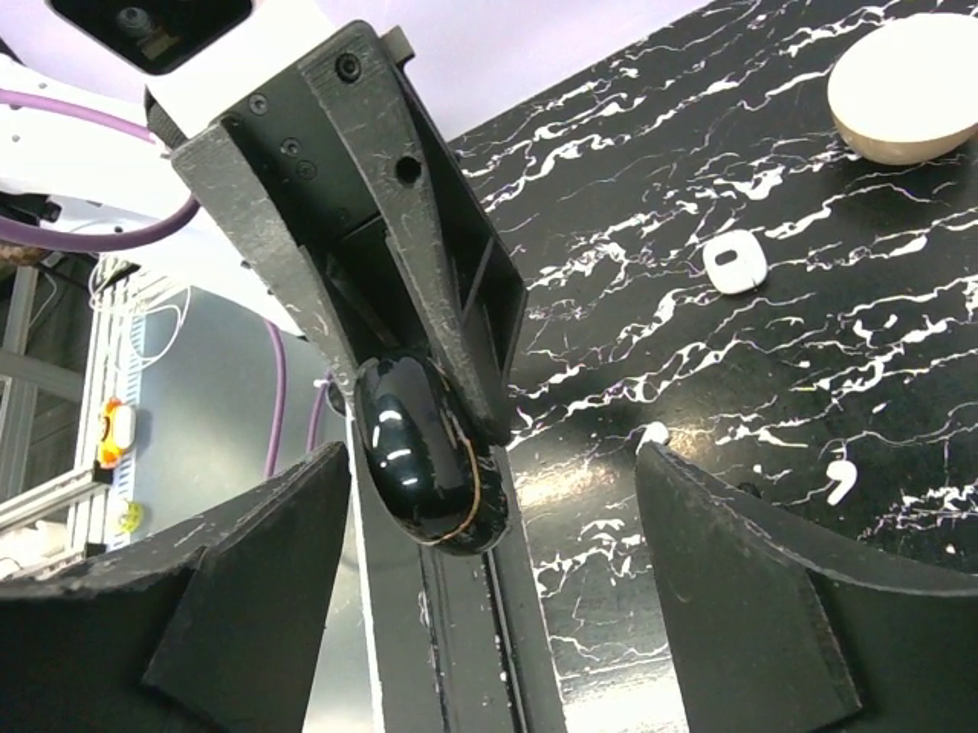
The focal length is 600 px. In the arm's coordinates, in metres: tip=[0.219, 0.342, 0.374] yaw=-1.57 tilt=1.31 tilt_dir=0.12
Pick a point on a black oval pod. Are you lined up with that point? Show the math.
Black oval pod: at (420, 481)
Spot straight below the gripper: (487, 450)
Offset right in the picture ≈ -0.007 m
Offset up in the picture ≈ -0.011 m
Picture right, in the arm's axes = (cos(yaw), sin(yaw)) = (cos(-1.57), sin(-1.57)) = (0.001, -1.000)
Picture up, in the arm's axes = (-sin(yaw), cos(yaw)) = (1.000, 0.001)
Move = offset right · picture right + offset up · picture up = -0.007 · (0.001, -1.000) + (-0.011) · (1.000, 0.001) = (-0.011, 0.007) m
Target = tip + move = (0.219, 0.342) + (-0.011, 0.007) = (0.208, 0.349) m
Distance to move = √((-0.011)² + 0.007²) = 0.013 m
Lined up (within 0.02 m)? 0.013 < 0.02, so yes
